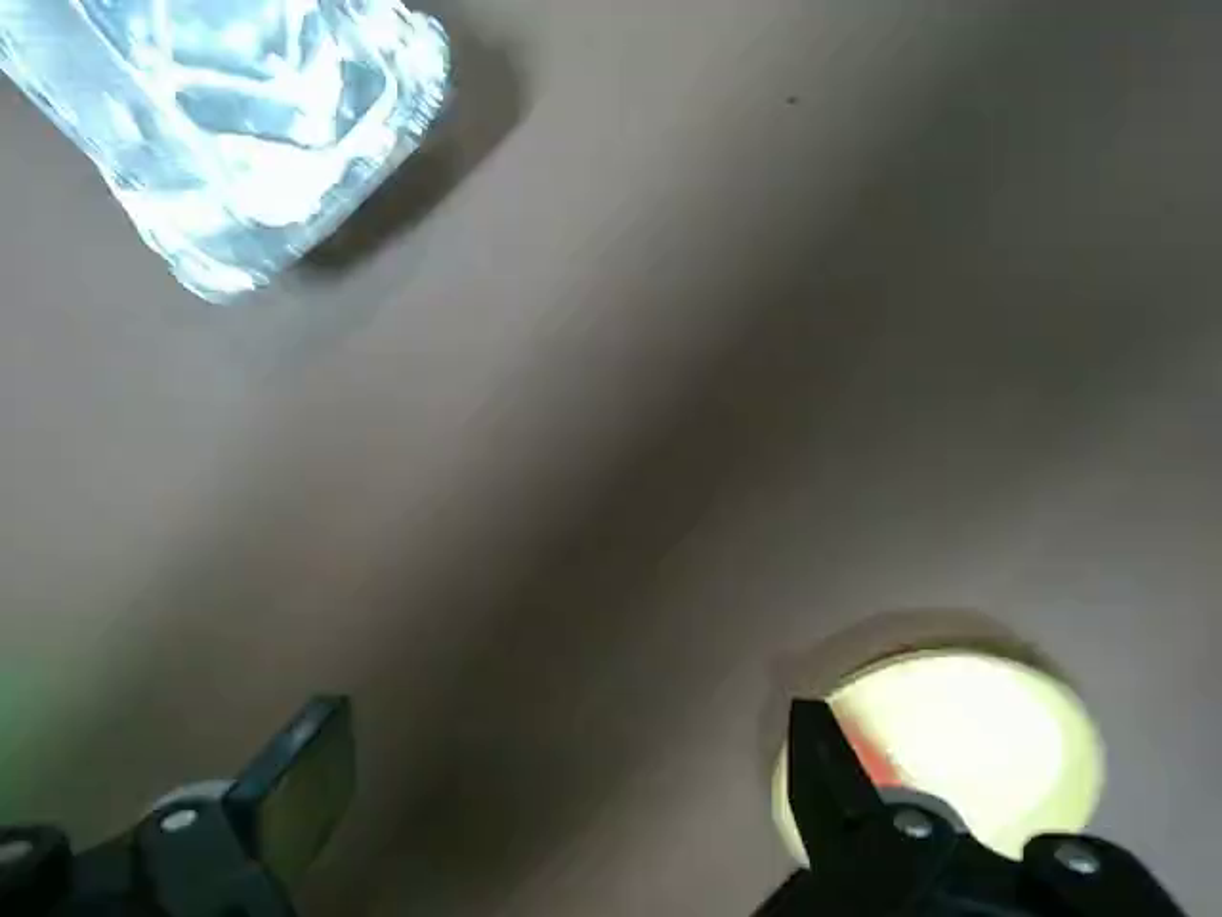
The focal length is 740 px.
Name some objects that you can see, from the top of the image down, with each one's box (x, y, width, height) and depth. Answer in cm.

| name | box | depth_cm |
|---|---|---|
| clear plastic bottle | [0, 0, 449, 302] | 33.7 |
| pale yellow round lid | [773, 650, 331, 212] | 44.0 |

